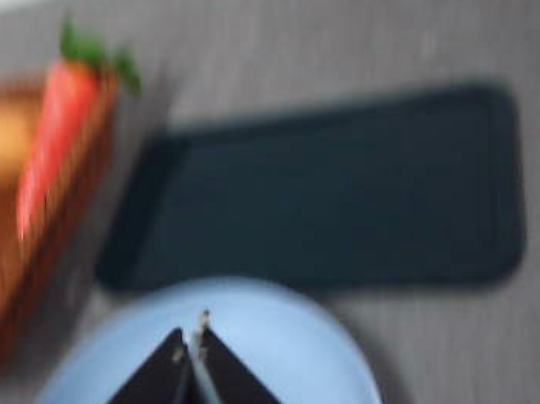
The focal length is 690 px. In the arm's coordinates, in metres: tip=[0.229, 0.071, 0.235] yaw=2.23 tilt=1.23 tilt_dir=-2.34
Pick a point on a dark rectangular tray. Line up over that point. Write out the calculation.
Dark rectangular tray: pixel (334, 191)
Going straight down, the gripper lands: below the image
Error right in the image ≈ 0.018 m
Error up in the image ≈ 0.265 m
Image right, in the arm's axes = (cos(yaw), sin(yaw)) = (cos(2.23), sin(2.23)) = (-0.612, 0.790)
Image up, in the arm's axes = (-sin(yaw), cos(yaw)) = (-0.790, -0.612)
Move = error right × image right + error up × image up = 0.018 × (-0.612, 0.790) + 0.265 × (-0.790, -0.612) = (-0.220, -0.148) m
New position = tip + move = (0.229, 0.071) + (-0.220, -0.148) = (0.009, -0.077) m
Length of the move = √((-0.220)² + (-0.148)²) = 0.265 m
Lined up before the move (within 0.02 m)? 0.265 ≥ 0.02, so no
